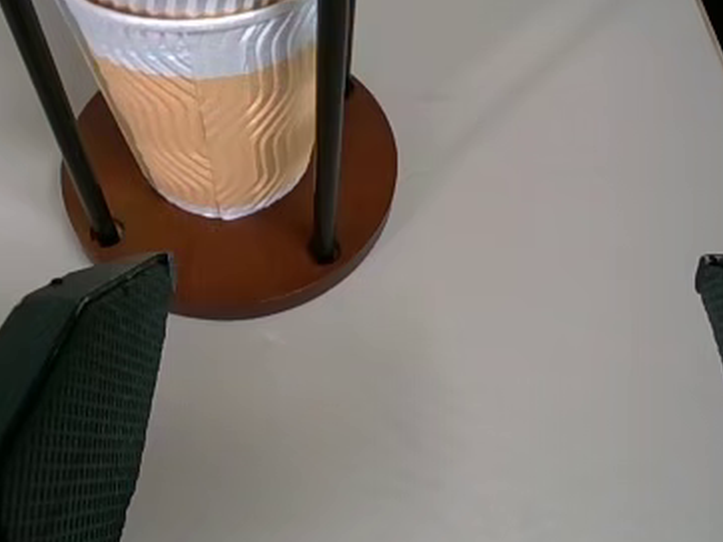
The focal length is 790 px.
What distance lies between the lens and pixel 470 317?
0.24 m

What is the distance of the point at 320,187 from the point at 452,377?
72 mm

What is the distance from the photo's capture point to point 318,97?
0.17 m

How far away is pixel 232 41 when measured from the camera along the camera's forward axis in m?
0.16

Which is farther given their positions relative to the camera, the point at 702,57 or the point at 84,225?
the point at 702,57

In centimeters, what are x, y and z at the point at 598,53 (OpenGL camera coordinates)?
(8.9, 8.2, -29.2)

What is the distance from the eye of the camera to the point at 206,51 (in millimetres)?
165

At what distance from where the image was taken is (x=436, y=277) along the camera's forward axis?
0.25 meters

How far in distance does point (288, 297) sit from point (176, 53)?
0.09m

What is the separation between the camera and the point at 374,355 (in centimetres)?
23.6

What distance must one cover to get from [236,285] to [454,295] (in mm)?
67

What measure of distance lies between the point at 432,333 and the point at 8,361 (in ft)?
0.58

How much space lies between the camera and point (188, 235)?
0.765ft

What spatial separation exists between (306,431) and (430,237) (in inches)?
2.89

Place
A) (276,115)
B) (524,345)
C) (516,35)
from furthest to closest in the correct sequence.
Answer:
(516,35) → (524,345) → (276,115)

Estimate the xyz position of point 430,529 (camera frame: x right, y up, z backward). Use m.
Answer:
(0.019, -0.070, -0.217)

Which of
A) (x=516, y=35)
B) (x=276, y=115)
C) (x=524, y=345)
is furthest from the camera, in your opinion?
(x=516, y=35)

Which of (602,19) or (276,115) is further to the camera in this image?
(602,19)

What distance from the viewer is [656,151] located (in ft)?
0.90

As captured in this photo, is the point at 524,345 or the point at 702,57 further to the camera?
the point at 702,57

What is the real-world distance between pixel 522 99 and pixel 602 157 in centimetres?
3.5

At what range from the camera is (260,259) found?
0.23m

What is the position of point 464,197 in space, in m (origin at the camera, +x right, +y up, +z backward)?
(0.034, 0.025, -0.261)
